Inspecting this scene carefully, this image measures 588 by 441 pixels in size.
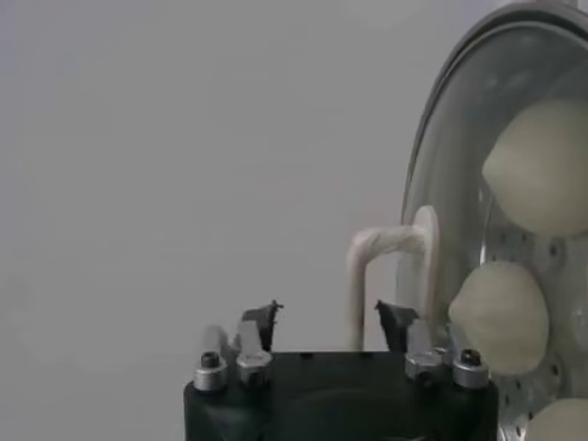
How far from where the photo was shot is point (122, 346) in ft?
1.659

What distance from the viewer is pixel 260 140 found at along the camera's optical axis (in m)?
0.514

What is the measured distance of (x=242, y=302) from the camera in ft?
1.695

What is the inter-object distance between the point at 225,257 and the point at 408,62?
0.347 meters

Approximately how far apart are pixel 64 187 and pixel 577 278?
1.768 feet

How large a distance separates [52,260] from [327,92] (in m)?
0.408

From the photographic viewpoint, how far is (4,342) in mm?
498

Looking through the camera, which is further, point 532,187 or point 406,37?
point 406,37

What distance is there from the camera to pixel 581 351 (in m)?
0.212

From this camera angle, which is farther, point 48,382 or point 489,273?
point 48,382

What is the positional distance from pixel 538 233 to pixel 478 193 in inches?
2.86

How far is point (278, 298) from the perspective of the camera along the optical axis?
519mm

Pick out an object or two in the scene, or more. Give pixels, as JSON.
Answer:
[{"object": "white lid handle", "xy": [385, 241]}, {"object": "round glass lid", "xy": [450, 180]}]

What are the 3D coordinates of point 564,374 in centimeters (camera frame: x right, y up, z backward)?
(16.1, -9.1, -22.5)

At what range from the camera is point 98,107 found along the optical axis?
1.661ft

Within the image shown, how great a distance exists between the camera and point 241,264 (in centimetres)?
51.6

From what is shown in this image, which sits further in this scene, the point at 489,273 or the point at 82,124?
the point at 82,124

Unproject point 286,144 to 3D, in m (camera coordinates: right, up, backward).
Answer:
(-0.009, 0.099, -0.514)
